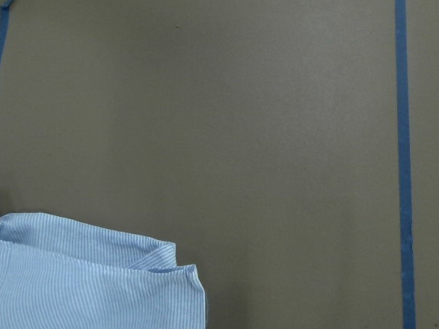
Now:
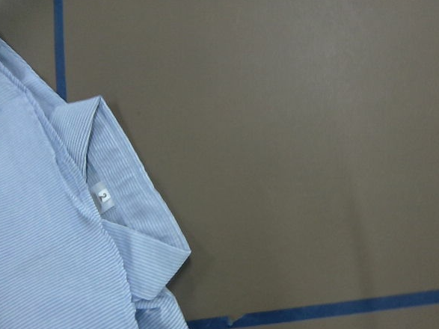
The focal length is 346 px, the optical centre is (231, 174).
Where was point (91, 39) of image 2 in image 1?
[24, 73]
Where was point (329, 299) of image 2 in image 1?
out of view
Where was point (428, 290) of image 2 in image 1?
out of view
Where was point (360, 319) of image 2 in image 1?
out of view
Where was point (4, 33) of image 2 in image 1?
out of view
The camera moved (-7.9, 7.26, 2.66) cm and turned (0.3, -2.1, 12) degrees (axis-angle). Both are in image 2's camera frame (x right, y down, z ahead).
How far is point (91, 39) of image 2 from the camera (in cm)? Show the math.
In image 1: (24, 73)
Lens distortion: small
Corrected for the turn = (24, 73) rotated by (-0.3, 2.1, -12) degrees = (25, 120)
Parallax in y = 120 - 39 = 81 px
Pixels from centre = 120 - 174 = -54 px
Depth = (focal length · move down - pixels from centre · move ahead) / parallax = (346 · 7.26 - (-54) · 2.66) / 81 = (2511.96 - (-143.64)) / 81 = 2655.6 / 81 = 32.8 cm
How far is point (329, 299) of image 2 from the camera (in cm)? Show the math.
In image 1: out of view, so can't triangulate
Estimated depth ≈ 25.5 cm
